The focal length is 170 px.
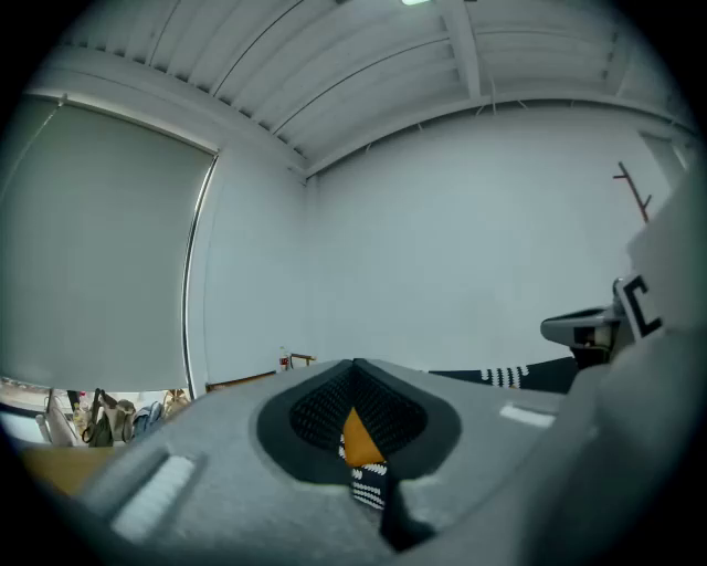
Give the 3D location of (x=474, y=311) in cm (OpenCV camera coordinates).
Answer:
(77.9, 19.9, 93.0)

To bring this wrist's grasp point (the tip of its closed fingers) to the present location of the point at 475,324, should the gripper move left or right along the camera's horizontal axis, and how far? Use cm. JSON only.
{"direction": "right", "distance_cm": 77.6}

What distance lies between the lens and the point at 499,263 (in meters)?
0.867

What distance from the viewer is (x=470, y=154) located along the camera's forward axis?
3.230 ft

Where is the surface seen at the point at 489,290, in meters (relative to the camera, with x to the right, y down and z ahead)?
(0.869, 0.062, 0.890)

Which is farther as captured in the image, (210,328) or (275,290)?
(275,290)

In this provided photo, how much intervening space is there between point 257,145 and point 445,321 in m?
2.244

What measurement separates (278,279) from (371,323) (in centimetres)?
88.2

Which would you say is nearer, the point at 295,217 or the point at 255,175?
the point at 255,175

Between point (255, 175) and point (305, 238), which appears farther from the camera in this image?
point (305, 238)

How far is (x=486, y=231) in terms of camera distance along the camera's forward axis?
36.39 inches

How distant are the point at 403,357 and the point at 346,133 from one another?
2.160 m

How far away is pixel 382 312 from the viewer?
1275mm

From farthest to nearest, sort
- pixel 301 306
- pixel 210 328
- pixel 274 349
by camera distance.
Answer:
pixel 301 306 → pixel 274 349 → pixel 210 328

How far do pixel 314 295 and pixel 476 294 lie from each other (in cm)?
140.3

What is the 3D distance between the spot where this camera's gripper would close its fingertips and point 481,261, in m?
1.183

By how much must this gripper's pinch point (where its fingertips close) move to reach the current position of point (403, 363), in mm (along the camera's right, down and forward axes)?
(364, 561, 1026)

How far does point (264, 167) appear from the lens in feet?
4.425

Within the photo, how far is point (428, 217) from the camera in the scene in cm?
115.3

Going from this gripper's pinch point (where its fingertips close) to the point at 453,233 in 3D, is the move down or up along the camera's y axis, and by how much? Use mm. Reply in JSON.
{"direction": "up", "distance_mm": 381}

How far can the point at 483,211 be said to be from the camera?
0.940m

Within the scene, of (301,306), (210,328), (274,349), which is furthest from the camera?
(301,306)

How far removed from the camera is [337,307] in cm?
150.0

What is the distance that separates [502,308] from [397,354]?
0.788 meters

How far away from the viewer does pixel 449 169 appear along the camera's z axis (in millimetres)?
1079

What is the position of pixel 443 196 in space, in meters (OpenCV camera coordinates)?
(0.683, -0.640, 1.099)

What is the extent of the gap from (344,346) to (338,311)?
1.055ft
